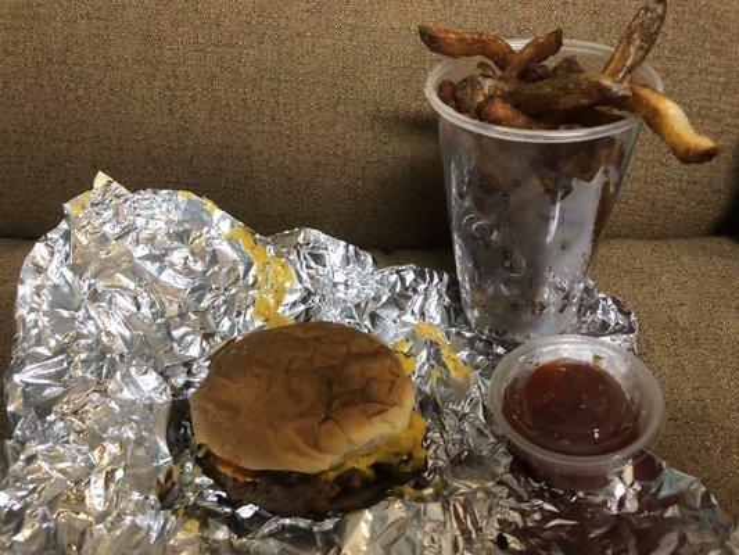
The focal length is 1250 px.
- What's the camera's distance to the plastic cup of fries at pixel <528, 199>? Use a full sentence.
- The plastic cup of fries at pixel <528, 199> is at a depth of 0.539 m.
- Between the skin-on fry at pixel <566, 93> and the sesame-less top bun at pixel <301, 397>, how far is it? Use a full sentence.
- The real-world distance between the sesame-less top bun at pixel <301, 397> and the skin-on fry at pixel <566, 93> is approximately 0.164 m.
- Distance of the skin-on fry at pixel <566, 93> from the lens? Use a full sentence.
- The skin-on fry at pixel <566, 93> lies at roughly 0.509 m from the camera.
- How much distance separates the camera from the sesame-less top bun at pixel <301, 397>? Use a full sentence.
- The distance from the camera to the sesame-less top bun at pixel <301, 397> comes out to 0.507 m.
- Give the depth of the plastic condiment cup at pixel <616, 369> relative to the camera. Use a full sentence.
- The depth at the plastic condiment cup at pixel <616, 369> is 0.538 m.
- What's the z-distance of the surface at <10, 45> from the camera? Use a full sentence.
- The estimated depth of the surface at <10, 45> from the camera is 0.653 m.
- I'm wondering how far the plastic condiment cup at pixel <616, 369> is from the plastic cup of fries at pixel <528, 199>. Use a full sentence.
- A string stretched from the plastic cup of fries at pixel <528, 199> to the plastic condiment cup at pixel <616, 369> would measure 0.083 m.
